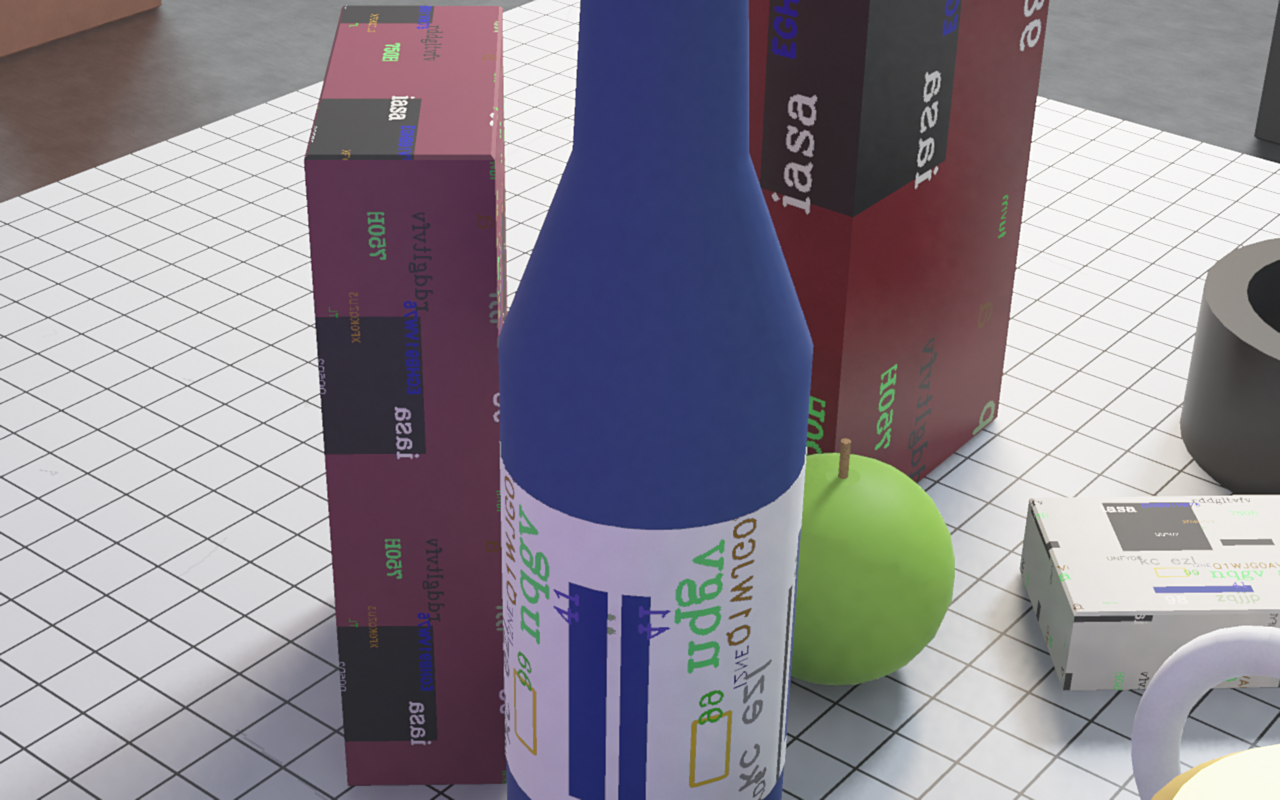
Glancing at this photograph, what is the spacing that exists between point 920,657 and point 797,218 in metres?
0.119

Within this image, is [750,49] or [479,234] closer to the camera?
[479,234]

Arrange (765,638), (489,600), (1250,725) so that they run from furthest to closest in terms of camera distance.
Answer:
1. (1250,725)
2. (489,600)
3. (765,638)

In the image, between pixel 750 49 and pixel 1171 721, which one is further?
pixel 750 49

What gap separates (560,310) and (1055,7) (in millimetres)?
2983

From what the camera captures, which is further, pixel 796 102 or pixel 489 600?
pixel 796 102

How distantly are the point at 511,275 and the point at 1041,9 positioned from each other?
0.227 m

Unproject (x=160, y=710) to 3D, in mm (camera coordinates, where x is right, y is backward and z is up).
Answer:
(-119, -506, -77)

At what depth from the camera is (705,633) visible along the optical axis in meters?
0.387

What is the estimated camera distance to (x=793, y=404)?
0.376 metres

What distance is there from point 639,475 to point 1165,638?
0.201 m

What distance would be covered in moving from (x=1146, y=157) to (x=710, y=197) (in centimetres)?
50.1

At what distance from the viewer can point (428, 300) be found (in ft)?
1.371

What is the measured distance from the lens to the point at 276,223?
74.9 cm

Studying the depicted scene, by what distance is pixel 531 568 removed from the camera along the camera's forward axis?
1.282 feet

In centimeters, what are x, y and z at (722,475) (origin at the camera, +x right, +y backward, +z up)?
(1.5, -37.1, -1.4)

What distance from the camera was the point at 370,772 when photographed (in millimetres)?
480

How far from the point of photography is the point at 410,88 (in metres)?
0.432

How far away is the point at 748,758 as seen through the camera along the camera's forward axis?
41.1cm

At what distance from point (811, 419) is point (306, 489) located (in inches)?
5.97

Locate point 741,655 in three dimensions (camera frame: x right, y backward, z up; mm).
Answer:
(20, -395, -50)

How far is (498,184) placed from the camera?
42.9cm

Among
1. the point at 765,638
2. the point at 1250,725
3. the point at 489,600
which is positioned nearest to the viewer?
the point at 765,638
